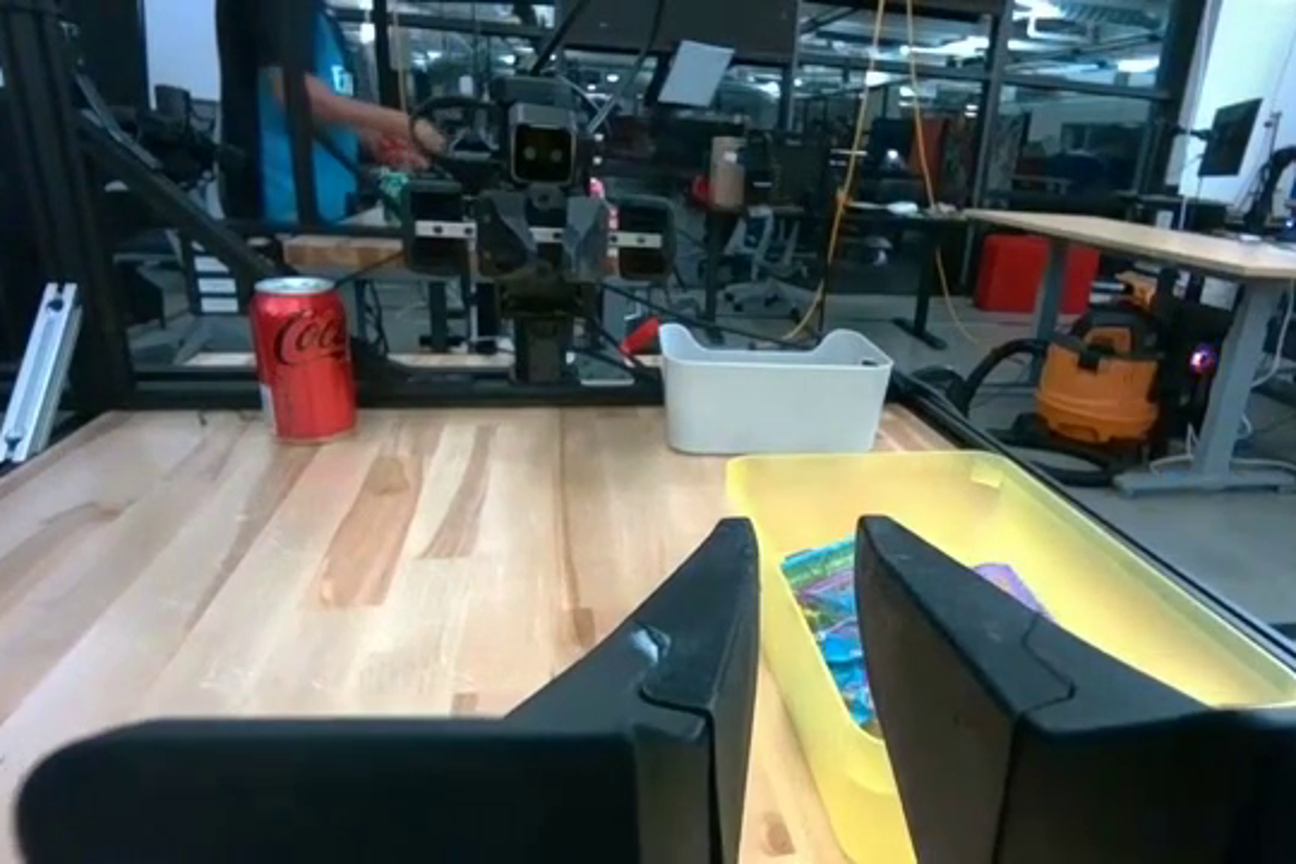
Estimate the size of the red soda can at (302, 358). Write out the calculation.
True span ≈ 12.6 cm
Endpoints: (293, 276), (312, 441)
Apparent span = √((312 - 293)² + (441 - 276)²) = 166 px
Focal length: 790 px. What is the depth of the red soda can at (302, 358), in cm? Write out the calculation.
Distance from the camera = focal length · true span / apparent span = 790 · 12.6 / 166 = 60.0 cm
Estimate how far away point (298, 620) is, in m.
0.399
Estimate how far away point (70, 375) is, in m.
0.631
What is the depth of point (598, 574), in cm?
46.3
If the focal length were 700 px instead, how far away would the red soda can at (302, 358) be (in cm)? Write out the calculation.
Distance from the camera = focal length · true span / apparent span = 700 · 12.6 / 166 = 53.1 cm
